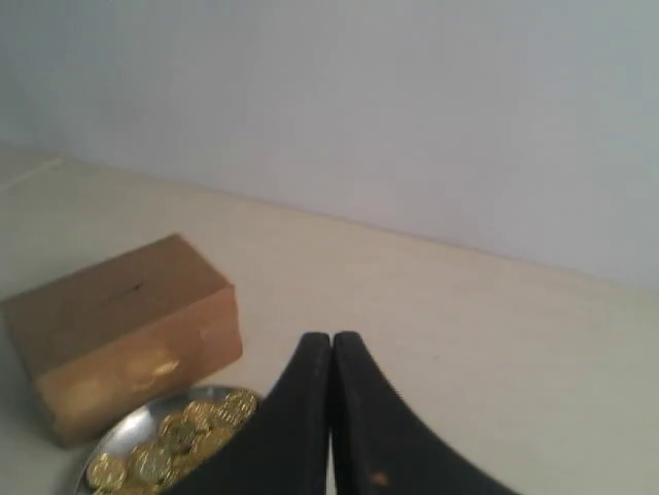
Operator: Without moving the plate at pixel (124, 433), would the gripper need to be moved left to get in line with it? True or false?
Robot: True
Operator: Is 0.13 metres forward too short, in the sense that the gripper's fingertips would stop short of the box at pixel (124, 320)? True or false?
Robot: True
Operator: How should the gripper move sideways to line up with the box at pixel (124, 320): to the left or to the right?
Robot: Left
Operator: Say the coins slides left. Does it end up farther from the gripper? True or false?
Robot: True
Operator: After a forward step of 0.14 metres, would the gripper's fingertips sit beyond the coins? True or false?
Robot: False
